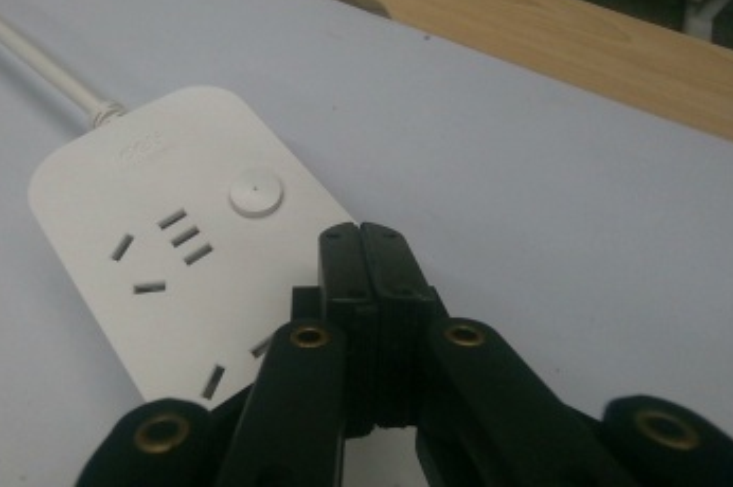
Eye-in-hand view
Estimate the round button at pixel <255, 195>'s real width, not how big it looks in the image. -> 1.4 centimetres
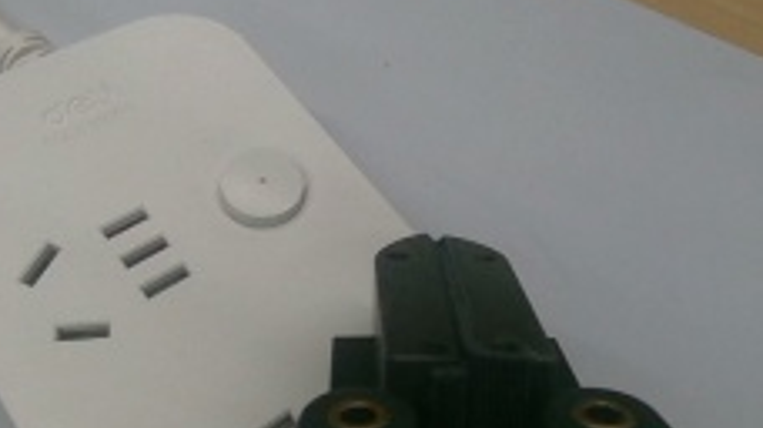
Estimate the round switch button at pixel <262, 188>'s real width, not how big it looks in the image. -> 1.4 centimetres
